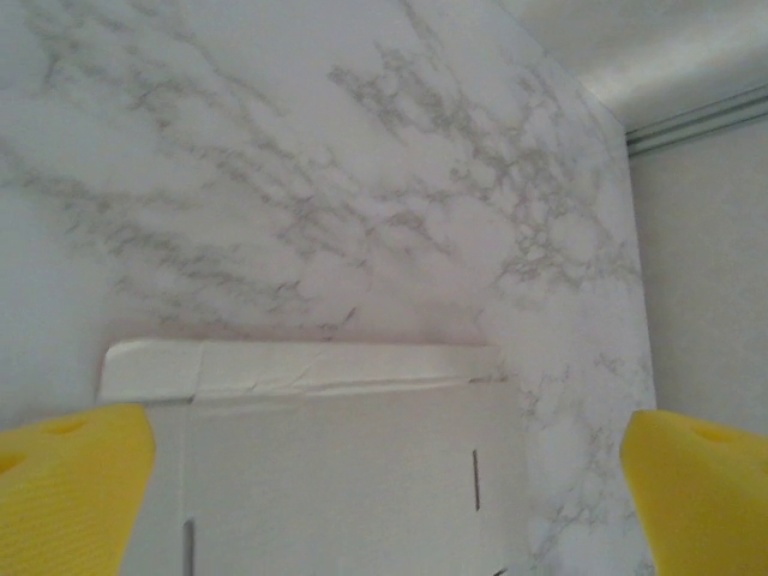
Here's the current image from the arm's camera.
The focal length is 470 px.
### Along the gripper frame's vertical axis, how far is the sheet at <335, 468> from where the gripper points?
down 0.125 m

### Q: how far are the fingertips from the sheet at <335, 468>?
~0.158 m

